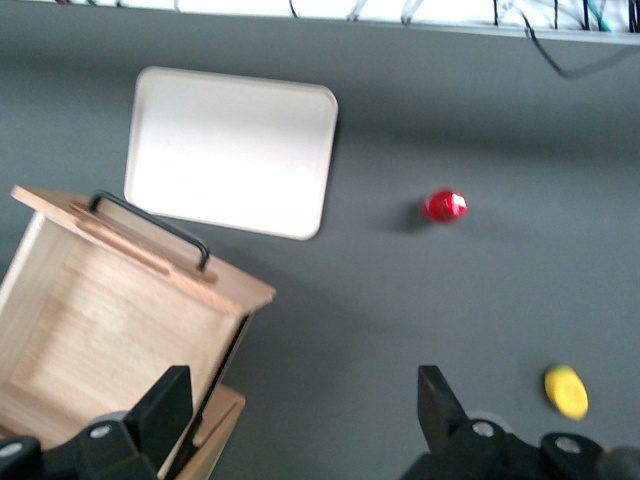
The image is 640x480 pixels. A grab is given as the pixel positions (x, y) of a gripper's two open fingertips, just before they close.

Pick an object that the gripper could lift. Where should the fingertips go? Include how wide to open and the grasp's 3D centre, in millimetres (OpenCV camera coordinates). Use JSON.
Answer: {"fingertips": [[441, 184], [451, 227]], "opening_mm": 60, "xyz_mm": [166, -48, 527]}

